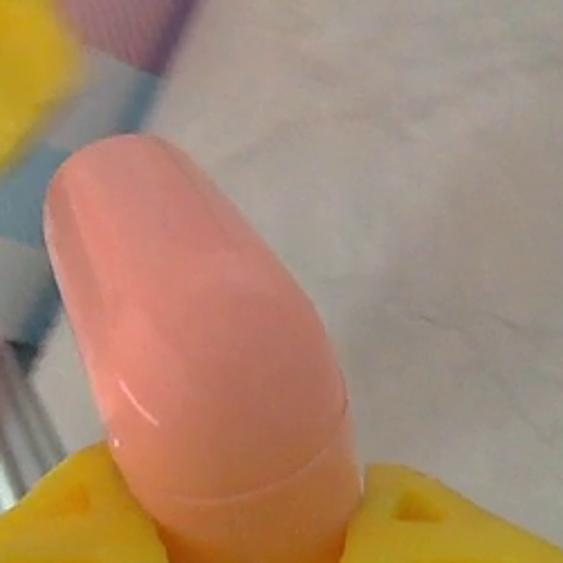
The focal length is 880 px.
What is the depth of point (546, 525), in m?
0.309
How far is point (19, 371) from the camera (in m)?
0.728
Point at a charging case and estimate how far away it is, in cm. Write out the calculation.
Position in the image: (200, 386)
Edges: (105, 432), (334, 351)
Apparent size = √((334 - 105)² + (432 - 351)²) = 243 px
Physical size ≈ 2.1 cm
Depth = focal length × physical size / apparent size = 880 × 2.1 / 243 = 7.6 cm
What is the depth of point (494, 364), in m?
0.348
